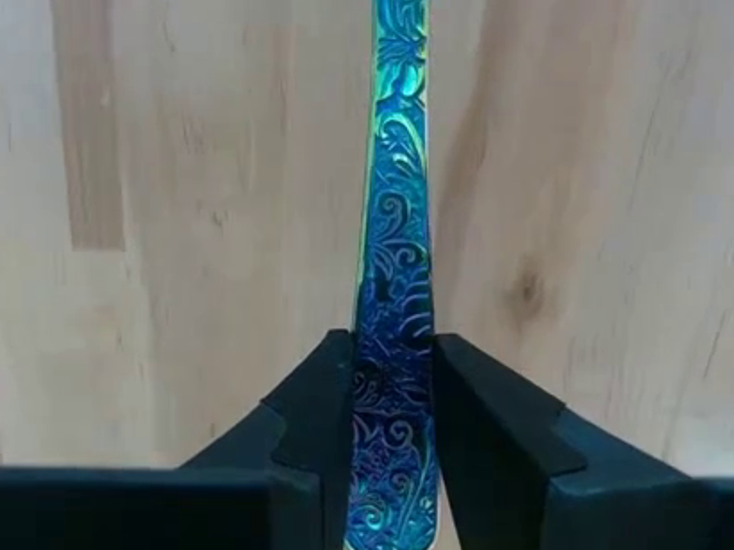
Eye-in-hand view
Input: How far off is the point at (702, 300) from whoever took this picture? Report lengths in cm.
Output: 19 centimeters.
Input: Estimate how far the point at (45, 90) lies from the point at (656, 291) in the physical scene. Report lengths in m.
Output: 0.18 meters.
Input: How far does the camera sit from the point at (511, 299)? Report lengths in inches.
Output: 7 inches.
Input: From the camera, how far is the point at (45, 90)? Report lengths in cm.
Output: 14 centimeters.
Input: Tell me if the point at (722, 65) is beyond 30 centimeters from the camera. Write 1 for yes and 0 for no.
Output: 0
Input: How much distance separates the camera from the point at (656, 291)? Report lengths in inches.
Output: 7 inches.
